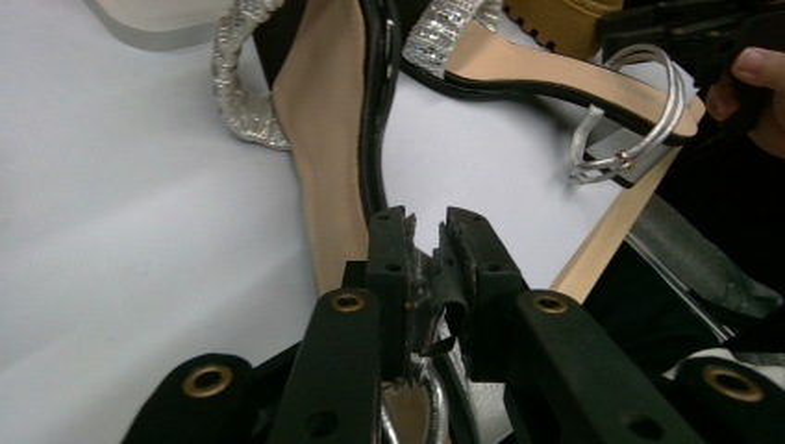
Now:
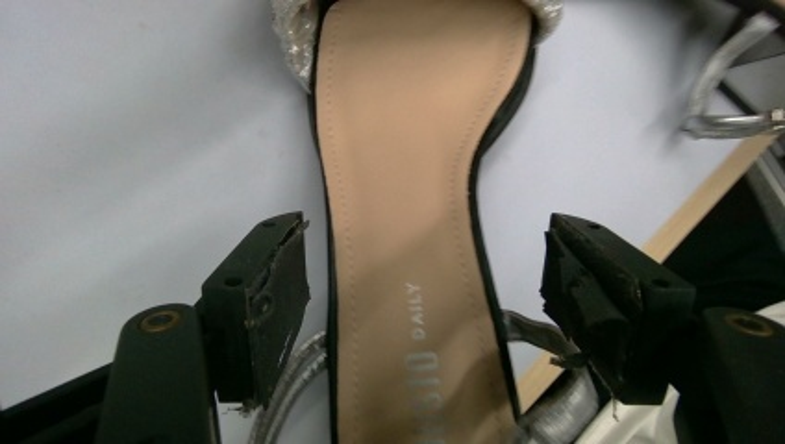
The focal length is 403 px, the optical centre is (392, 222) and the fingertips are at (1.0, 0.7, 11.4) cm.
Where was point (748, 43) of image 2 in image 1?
[593, 123]
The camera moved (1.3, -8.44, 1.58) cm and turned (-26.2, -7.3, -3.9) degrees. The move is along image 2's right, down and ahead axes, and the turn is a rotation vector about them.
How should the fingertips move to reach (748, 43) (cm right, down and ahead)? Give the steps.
Match in image 1: (593, 123)
Lens distortion: small
With the camera's turn undone = (593, 123) rotated by (26.2, 7.3, 3.9) degrees = (747, -115)
Shift in y = -115 - 43 = -158 px
Pixels from centre = -115 - 222 = -337 px
Depth = (focal length * move down - pixels from centre * move ahead) / shift = (403 * (-8.44) - (-337) * 1.58) / (-158) = (-3401.32 - (-532.46)) / (-158) = -2868.86 / (-158) = 18.2 cm
Right of the camera: about 16.2 cm
Down from the camera: about -8.2 cm
From the fingertips = (right, down, depth) - fingertips = (16.2, -8.2, 18.2) - (1.0, 0.7, 11.4) = (15.2, -8.9, 6.8) cm
Between the fingers? no
